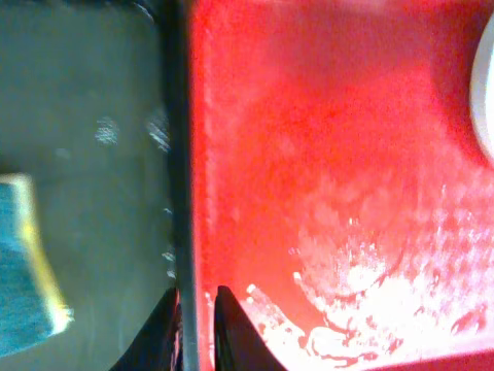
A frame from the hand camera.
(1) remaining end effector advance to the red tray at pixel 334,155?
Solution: ~15.7 cm
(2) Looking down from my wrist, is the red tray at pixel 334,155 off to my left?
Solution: No
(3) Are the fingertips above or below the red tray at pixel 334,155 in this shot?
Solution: Below
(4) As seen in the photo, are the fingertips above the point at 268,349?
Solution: Yes
